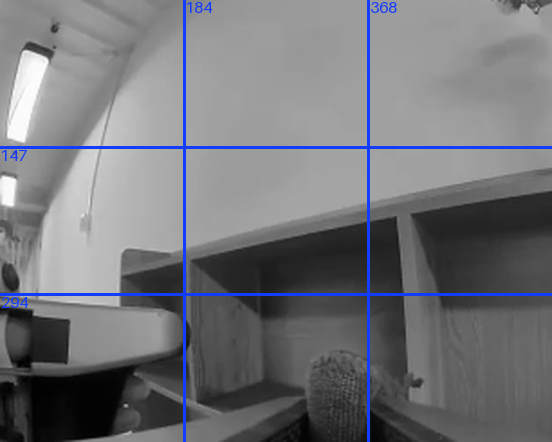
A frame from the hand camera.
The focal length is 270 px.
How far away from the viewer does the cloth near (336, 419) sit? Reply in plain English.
Seen from the camera, the cloth near (336, 419) lies at a depth of 7.9 cm.

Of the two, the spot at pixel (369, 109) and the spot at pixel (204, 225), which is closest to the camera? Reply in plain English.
Of the spot at pixel (204, 225) and the spot at pixel (369, 109), the one nearer the lens is the spot at pixel (369, 109).

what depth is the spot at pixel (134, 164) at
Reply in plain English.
The distance between the lens and the spot at pixel (134, 164) is 100.4 cm.

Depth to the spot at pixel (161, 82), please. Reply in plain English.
The distance between the lens and the spot at pixel (161, 82) is 103.5 cm.

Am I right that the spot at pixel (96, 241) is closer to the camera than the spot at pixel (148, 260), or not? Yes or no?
no

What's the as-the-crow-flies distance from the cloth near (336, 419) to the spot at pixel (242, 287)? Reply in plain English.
The distance separating the cloth near (336, 419) and the spot at pixel (242, 287) is roughly 36.9 cm.

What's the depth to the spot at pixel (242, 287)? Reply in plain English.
The camera is separated from the spot at pixel (242, 287) by 43.8 cm.

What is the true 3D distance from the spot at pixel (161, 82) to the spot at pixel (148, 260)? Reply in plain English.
The spot at pixel (148, 260) lies at a distance from the spot at pixel (161, 82) of about 77.8 cm.

